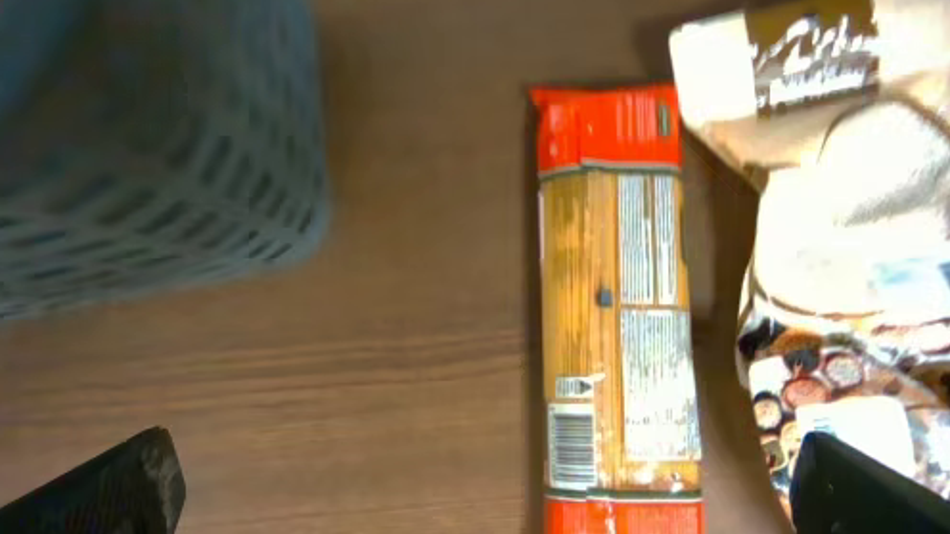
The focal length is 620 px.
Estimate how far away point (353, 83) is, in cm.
43.7
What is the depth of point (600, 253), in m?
0.352
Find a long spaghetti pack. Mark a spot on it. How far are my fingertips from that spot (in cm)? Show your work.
Where the fingertips would meet: at (487, 461), depth ≈ 9.5 cm
Long spaghetti pack: at (623, 467), depth ≈ 32.4 cm
Forward = object depth - fingertip depth = 32.4 - 9.5 = 22.9 cm
Right of the fingertips ≈ 7.1 cm
Down from the fingertips ≈ 8.8 cm
Total distance = √(forward² + right² + down²) = √(22.9² + 7.1² + 8.8²) = 25.5 cm
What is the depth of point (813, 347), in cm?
33.8
